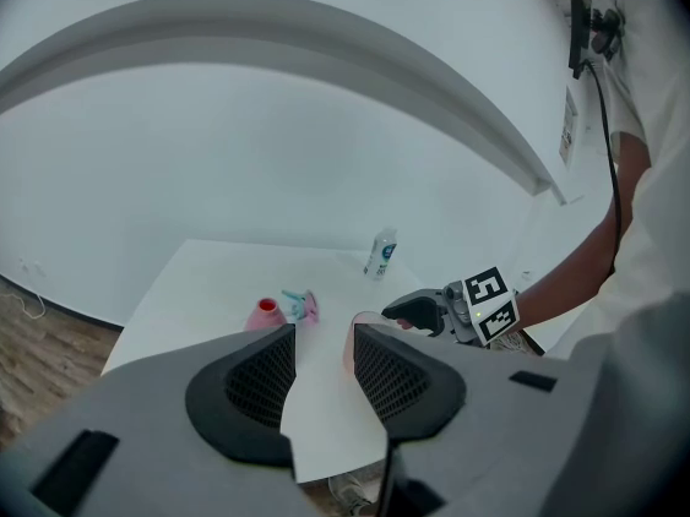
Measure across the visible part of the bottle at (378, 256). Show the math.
Physical size ~ 16.4 cm
Endpoints: (371, 277), (390, 228)
Size in pixels = sqrt((390 - 371)**2 + (277 - 228)**2) = 53 px
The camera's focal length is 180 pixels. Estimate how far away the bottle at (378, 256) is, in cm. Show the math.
Distance from the camera = focal length * physical size / size in pixels = 180 * 16.4 / 53 = 55.7 cm
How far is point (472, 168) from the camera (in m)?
0.74
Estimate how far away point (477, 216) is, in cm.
87.7
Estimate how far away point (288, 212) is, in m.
0.64
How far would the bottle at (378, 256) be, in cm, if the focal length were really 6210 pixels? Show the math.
Distance from the camera = focal length * physical size / size in pixels = 6210 * 16.4 / 53 = 1921.6 cm
